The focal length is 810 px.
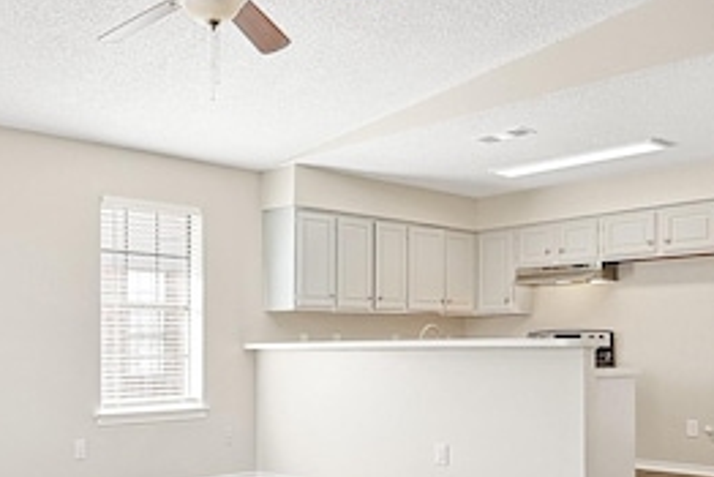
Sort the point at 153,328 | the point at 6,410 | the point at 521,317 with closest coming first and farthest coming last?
the point at 6,410
the point at 153,328
the point at 521,317

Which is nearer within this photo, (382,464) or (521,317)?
(382,464)

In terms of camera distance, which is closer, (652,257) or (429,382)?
(429,382)

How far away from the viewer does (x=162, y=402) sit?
18.8 ft

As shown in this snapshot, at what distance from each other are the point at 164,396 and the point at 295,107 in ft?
7.43

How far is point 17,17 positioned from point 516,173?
449 centimetres

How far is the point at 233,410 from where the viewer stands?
243 inches

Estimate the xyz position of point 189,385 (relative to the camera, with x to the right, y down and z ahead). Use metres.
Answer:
(-1.27, 1.11, 5.95)

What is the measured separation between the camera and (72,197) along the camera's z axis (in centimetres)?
528

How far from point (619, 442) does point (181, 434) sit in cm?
287

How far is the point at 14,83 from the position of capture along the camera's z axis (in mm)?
4305

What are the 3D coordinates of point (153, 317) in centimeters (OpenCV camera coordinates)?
(-149, 58, 578)

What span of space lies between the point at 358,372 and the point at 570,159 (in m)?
2.39

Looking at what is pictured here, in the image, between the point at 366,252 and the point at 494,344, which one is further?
the point at 366,252

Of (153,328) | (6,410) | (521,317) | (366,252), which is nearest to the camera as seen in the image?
(6,410)

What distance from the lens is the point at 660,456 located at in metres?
7.46

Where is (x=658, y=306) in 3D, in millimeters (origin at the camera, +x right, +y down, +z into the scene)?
(2510, 641, 7700)

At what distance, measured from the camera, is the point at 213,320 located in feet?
20.1

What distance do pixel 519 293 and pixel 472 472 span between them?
3478 millimetres

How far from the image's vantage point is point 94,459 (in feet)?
16.9

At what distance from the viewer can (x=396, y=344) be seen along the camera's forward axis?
549 centimetres

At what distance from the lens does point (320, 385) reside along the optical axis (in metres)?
5.95

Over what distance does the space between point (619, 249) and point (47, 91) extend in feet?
16.7
